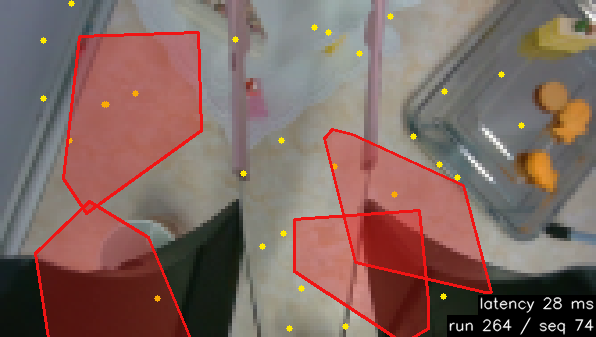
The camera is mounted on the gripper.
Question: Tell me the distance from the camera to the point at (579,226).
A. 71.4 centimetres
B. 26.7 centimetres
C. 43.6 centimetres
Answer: C

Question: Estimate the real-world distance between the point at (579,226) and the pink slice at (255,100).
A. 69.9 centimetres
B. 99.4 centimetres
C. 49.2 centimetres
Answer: C

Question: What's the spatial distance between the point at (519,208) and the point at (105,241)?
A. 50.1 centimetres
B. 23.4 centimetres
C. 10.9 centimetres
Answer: A

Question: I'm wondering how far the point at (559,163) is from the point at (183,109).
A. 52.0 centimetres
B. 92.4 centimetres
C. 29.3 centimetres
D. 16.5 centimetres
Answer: A

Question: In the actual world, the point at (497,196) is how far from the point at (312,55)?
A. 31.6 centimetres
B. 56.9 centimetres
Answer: A

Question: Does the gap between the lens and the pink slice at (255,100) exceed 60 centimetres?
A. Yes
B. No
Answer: B

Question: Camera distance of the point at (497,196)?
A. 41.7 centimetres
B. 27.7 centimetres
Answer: A

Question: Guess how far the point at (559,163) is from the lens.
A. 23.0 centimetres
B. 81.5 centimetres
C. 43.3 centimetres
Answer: C

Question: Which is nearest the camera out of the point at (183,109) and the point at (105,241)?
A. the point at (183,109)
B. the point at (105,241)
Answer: B

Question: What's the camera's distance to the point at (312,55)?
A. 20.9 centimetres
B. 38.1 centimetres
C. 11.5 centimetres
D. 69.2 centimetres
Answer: B

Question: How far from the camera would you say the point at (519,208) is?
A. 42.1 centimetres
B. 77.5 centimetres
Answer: A

